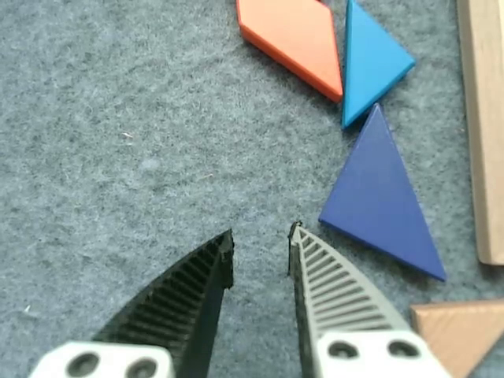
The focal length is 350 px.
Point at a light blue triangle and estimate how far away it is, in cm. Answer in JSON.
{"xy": [372, 62], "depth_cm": 12.9}
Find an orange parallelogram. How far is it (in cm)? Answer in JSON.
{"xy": [293, 35], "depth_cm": 13.3}
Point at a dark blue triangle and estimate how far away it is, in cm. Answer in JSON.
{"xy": [381, 200], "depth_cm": 12.4}
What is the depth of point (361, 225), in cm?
12.4
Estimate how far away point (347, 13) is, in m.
0.134
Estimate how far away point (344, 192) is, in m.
0.126
